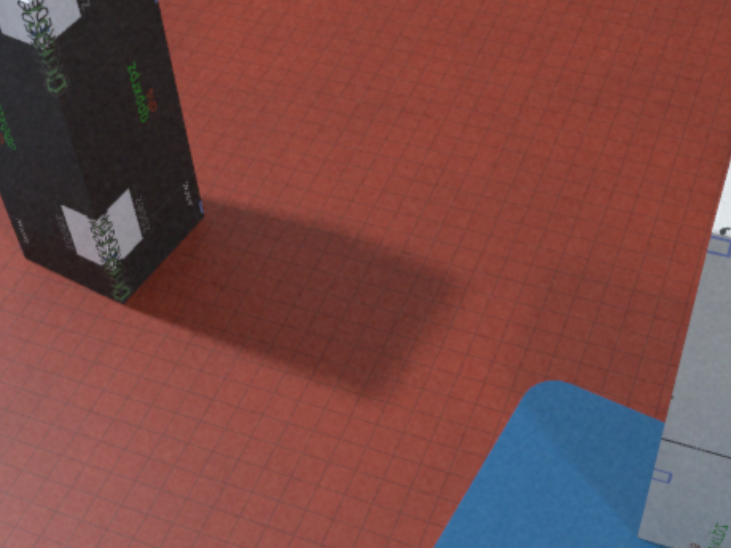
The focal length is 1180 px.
How far away from the viewer does pixel (x=150, y=187) sit, in mm? Roughly is fine. Just the number.
585
Is it pixel (x=695, y=424) or pixel (x=134, y=231) that's farther from the camera?
pixel (x=134, y=231)
Estimate how far from the lens pixel (x=0, y=131) is. In mm, please. Roughly is fine. Just the number.
546
I'd like the distance from the camera to pixel (x=145, y=263). In mm, please. Roughly is fine. Just the number.
607
Give me the range from the camera to pixel (x=413, y=381). In mm, please. Roughly is fine. Just the number.
564
Please tell me the depth of pixel (x=647, y=392) as seen from the camera. In mm, please. Roughly is fine. Just the number.
553
